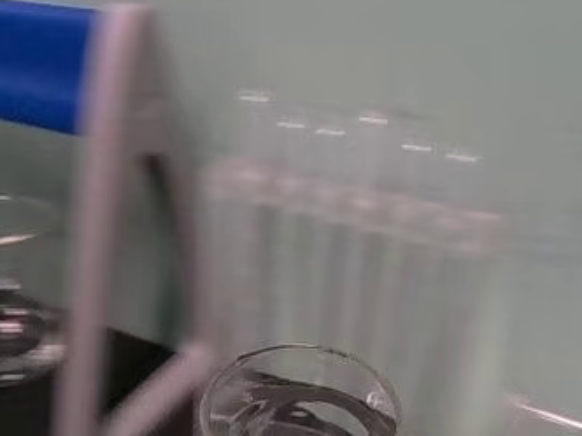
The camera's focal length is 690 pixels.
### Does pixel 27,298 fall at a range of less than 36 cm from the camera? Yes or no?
no

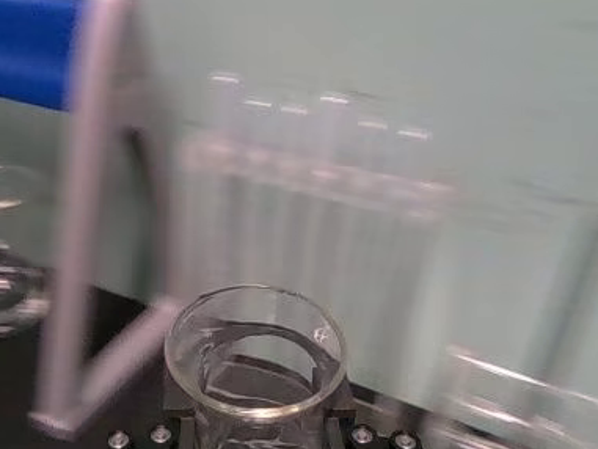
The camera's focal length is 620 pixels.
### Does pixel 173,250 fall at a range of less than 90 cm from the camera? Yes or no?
yes

